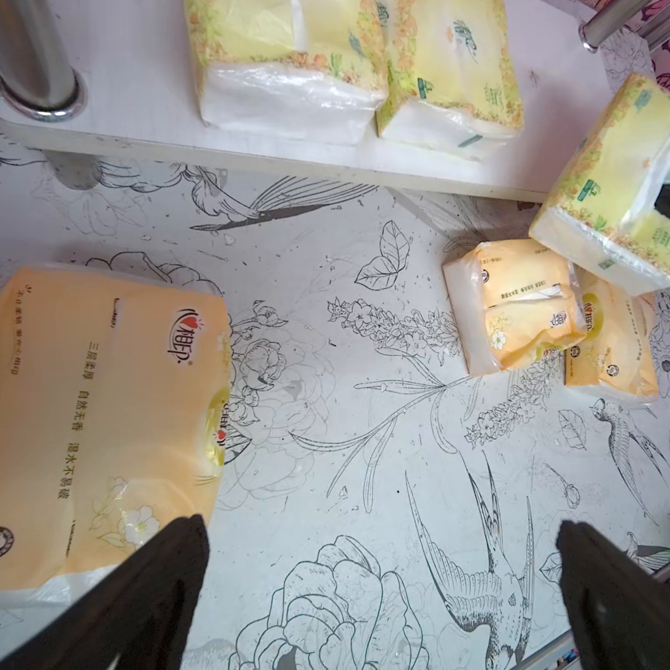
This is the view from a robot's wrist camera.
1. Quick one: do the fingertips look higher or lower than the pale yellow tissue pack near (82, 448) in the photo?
The fingertips are lower in the photo.
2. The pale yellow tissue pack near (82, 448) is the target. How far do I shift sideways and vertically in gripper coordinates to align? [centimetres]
You'd move 13.1 cm left and 3.0 cm down.
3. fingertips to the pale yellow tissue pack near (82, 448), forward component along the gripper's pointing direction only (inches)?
The pale yellow tissue pack near (82, 448): 2.4 in.
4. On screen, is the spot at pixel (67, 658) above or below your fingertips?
In the frame, the spot at pixel (67, 658) is below the fingertips.
